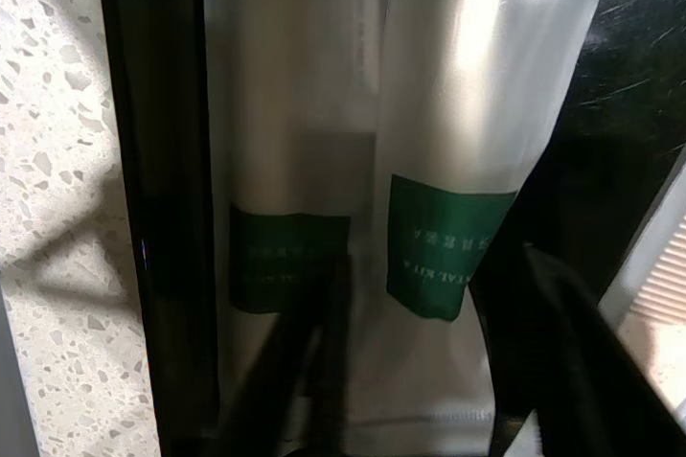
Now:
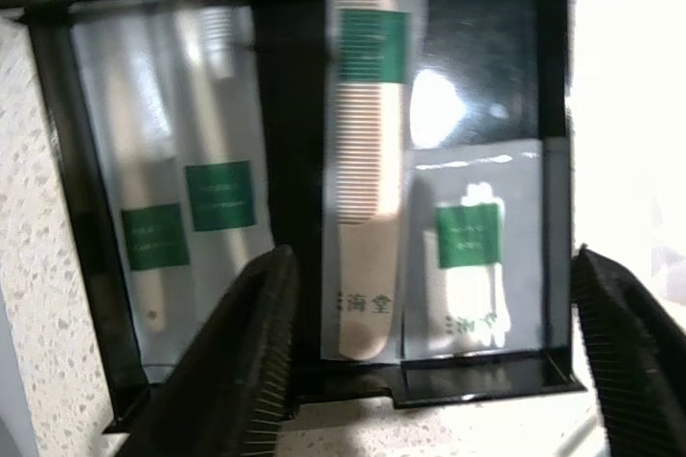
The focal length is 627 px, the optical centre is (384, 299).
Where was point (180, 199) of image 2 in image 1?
[359, 220]
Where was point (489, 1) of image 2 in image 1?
out of view
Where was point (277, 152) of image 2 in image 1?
[577, 170]
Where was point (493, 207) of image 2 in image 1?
out of view
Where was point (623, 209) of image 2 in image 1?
out of view
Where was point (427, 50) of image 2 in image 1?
out of view
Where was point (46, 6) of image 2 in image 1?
out of view
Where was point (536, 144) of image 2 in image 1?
out of view
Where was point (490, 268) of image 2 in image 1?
out of view
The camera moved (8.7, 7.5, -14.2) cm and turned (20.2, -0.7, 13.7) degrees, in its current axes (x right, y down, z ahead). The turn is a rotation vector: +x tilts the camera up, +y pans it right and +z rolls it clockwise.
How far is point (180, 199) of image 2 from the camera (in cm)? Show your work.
Match in image 1: (359, 220)
Lens distortion: small
Corrected for the turn = (359, 220) rotated by (-20.2, 0.7, -13.7) degrees = (375, 449)
Parallax in y = 449 − 199 = 250 px
Pixels from centre = 449 − 299 = 150 px
Depth = (focal length × move down − pixels from centre × move ahead) ÷ parallax = (627 × 7.5 − 150 × (-14.2)) ÷ 250 = (4702.5 − (-2130)) ÷ 250 = 6832.5 ÷ 250 = 27.3 cm
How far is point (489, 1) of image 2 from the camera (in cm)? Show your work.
Match in image 1: out of view, so can't triangulate
Depth by eye ≈ 26.0 cm
